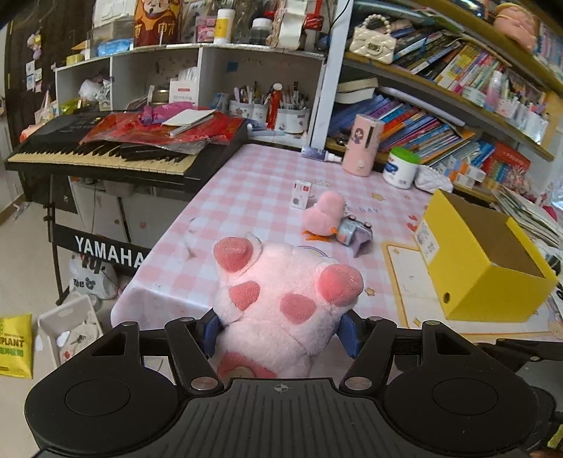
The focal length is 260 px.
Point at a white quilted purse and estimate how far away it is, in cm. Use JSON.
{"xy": [374, 45], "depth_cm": 54.1}
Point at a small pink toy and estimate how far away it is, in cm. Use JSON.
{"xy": [321, 220], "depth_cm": 41.3}
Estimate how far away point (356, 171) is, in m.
0.696
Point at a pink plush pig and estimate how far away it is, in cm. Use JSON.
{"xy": [280, 302], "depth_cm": 11.7}
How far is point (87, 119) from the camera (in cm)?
69.1
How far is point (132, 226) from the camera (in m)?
1.152
